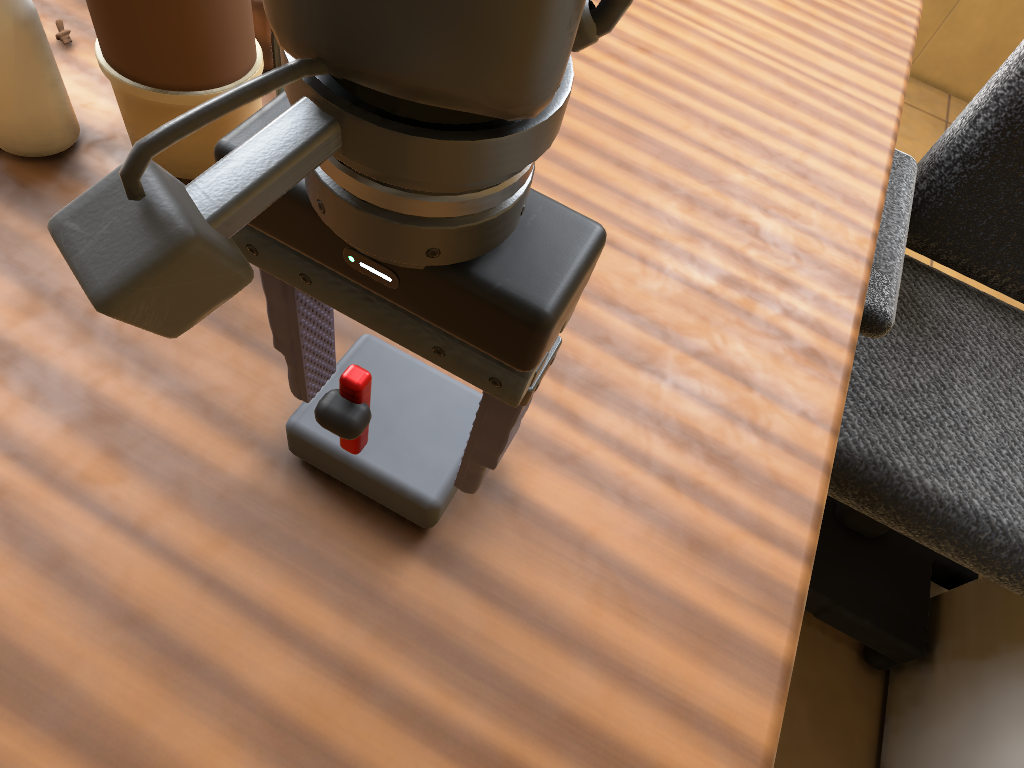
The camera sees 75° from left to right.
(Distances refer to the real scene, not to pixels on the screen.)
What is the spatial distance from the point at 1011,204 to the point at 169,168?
3.785 feet

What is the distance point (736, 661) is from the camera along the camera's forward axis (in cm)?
45.5

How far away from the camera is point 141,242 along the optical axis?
0.394 ft

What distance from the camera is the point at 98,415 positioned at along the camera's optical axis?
18.04 inches

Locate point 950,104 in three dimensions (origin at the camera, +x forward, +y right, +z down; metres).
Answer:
(2.722, 1.802, -1.149)

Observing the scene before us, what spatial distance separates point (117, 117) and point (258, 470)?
401 millimetres

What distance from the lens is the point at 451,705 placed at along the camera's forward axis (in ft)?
1.322

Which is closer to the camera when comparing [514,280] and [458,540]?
[514,280]

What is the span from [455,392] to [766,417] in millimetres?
286

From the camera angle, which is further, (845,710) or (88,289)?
(845,710)

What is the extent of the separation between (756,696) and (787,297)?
1.305ft

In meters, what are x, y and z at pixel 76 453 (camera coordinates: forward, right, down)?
(0.441, -0.290, 0.046)

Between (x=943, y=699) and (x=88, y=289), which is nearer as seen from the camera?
(x=88, y=289)

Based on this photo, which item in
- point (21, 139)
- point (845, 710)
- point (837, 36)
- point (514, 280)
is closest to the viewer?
point (514, 280)

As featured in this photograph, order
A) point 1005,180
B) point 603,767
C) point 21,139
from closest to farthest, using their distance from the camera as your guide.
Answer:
1. point 603,767
2. point 21,139
3. point 1005,180

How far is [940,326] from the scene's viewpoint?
1072mm

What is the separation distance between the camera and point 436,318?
7.80 inches

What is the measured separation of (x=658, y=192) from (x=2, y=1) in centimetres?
59.3

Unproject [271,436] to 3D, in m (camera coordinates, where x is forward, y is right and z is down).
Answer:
(0.476, -0.173, 0.038)

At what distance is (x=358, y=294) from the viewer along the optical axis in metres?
0.209

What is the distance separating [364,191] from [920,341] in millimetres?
1112

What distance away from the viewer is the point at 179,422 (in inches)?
18.41

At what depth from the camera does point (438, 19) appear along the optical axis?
0.121 metres
